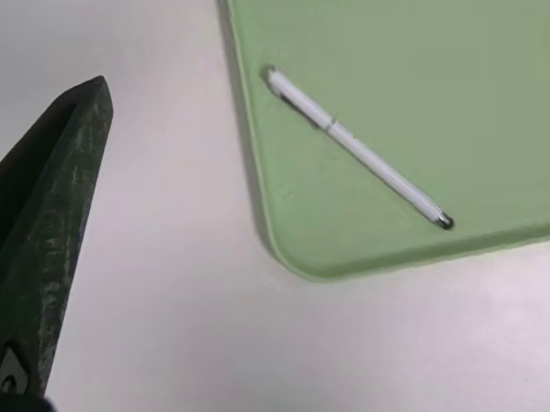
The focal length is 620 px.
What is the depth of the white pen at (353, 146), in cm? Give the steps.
Real span: about 14.1 cm
Endpoints: (266, 73), (450, 228)
Span in the image = sqrt((450 - 266)^2 + (228 - 73)^2) = 241 px
Distance = focal length * real span / span in the image = 620 * 14.1 / 241 = 36.3 cm
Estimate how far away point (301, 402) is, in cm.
35.5
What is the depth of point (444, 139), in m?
0.36
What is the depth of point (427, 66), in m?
0.37
